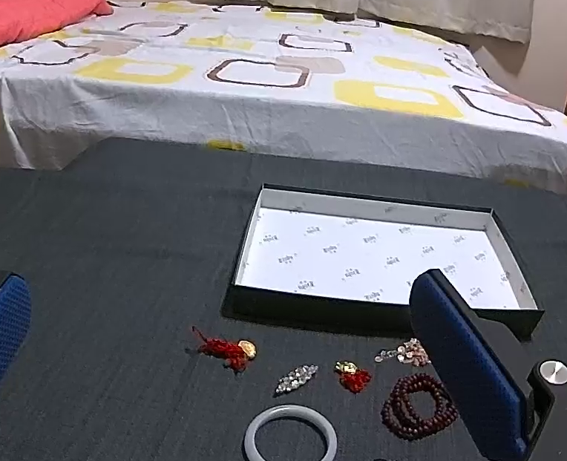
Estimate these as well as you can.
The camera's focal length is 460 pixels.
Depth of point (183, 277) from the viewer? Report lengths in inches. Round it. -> 19 inches
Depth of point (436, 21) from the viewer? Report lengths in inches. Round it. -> 74 inches
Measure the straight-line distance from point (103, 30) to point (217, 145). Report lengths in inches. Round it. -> 33 inches
